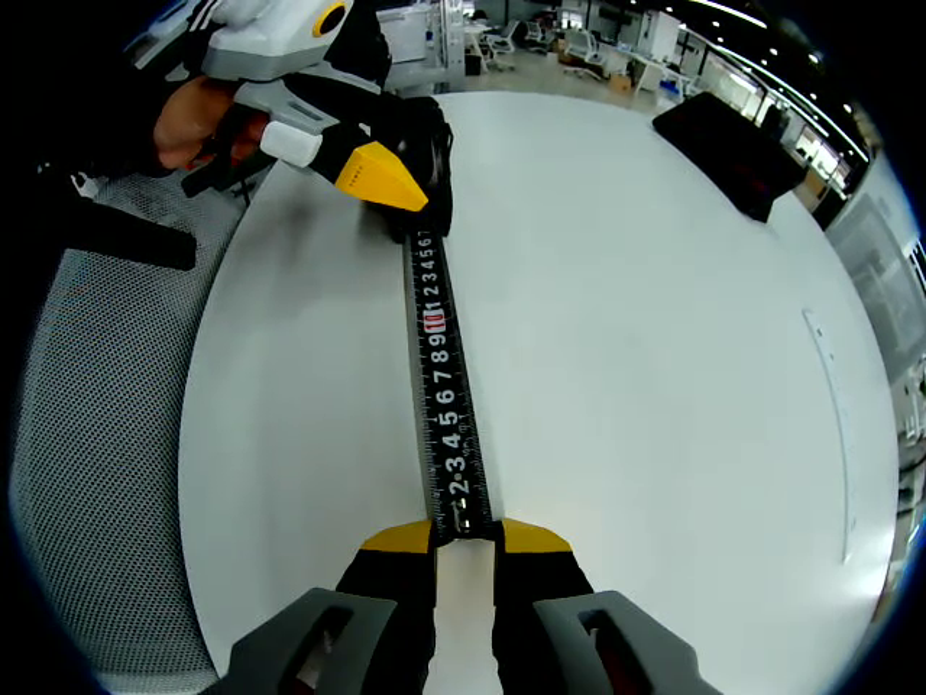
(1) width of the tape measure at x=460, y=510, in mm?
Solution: Approx. 23 mm
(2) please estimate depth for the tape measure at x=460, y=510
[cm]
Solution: Approx. 10.9 cm
